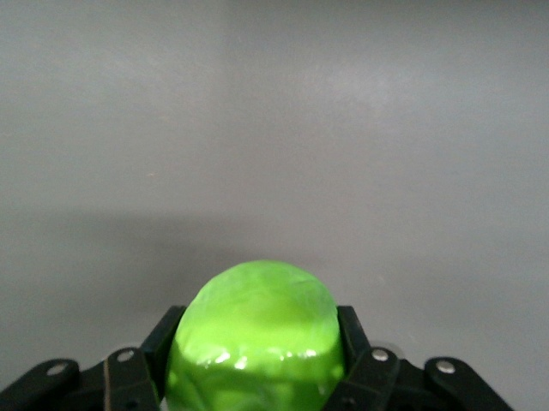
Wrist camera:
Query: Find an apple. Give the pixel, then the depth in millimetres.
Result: (253, 338), 116 mm
